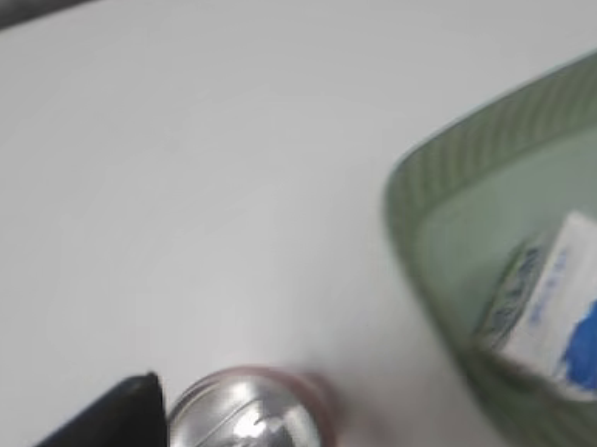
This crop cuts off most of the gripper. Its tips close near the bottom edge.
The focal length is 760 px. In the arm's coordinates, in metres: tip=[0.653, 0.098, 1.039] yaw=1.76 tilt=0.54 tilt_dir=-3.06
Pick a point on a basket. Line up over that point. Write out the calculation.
Basket: pixel (494, 175)
Going straight down, the gripper lands at: (340, 378)
Gap right in the image ≈ 0.085 m
Gap up in the image ≈ 0.114 m
Image right, in the arm's axes = (cos(yaw), sin(yaw)) = (cos(1.76), sin(1.76)) = (-0.188, 0.982)
Image up, in the arm's axes = (-sin(yaw), cos(yaw)) = (-0.982, -0.188)
Move = gap right × image right + gap up × image up = 0.085 × (-0.188, 0.982) + 0.114 × (-0.982, -0.188) = (-0.128, 0.062) m
Target = tip + move = (0.653, 0.098) + (-0.128, 0.062) = (0.525, 0.160) m
Distance to move = √((-0.128)² + 0.062²) = 0.142 m
Lined up before moving (within 0.02 m)? 0.142 ≥ 0.02, so no
